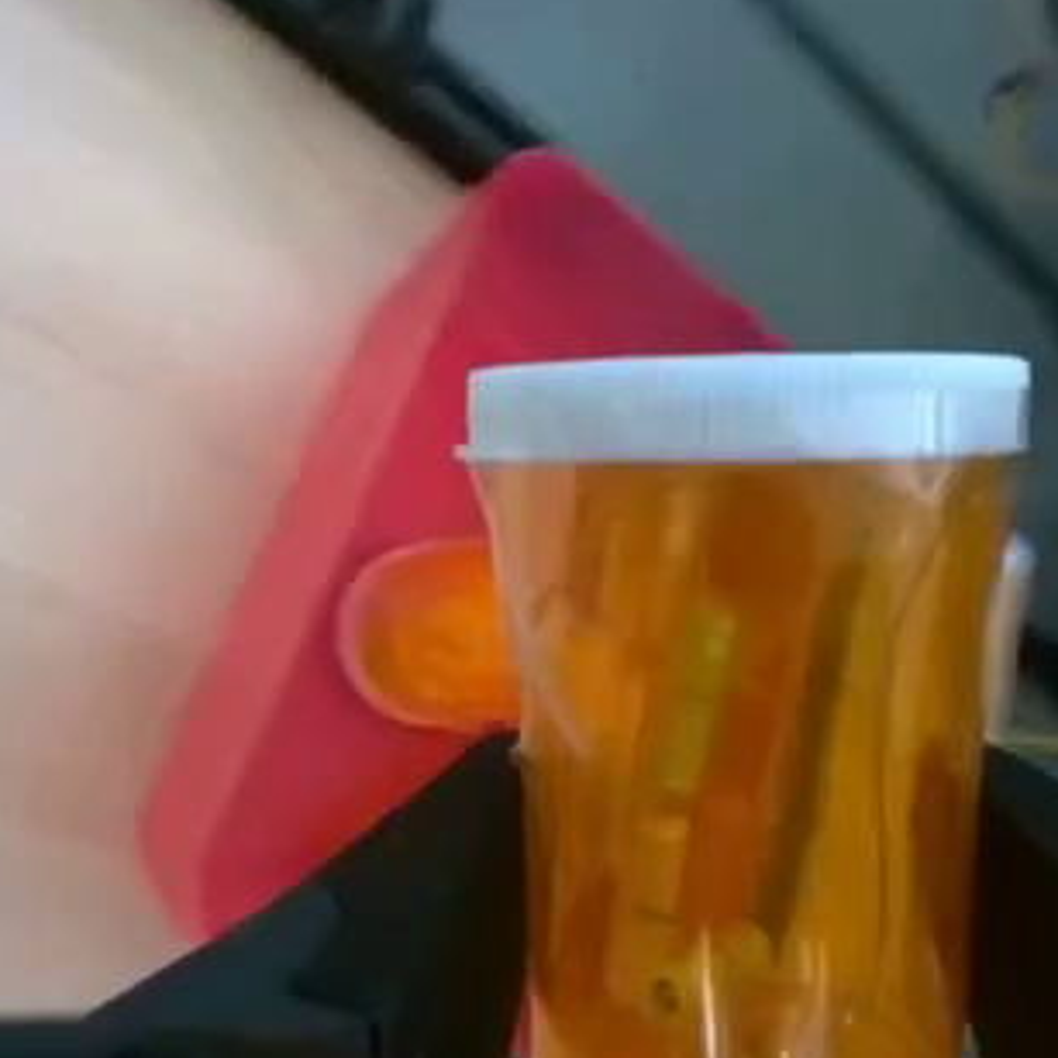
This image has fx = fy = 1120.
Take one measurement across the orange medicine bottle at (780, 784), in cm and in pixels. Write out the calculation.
True size: about 3.6 cm
Edges: (525, 784), (977, 784)
Size in the image = 977 - 525 = 452 px
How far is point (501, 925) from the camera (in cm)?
8.9
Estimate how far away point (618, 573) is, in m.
0.081
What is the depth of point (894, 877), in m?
0.083
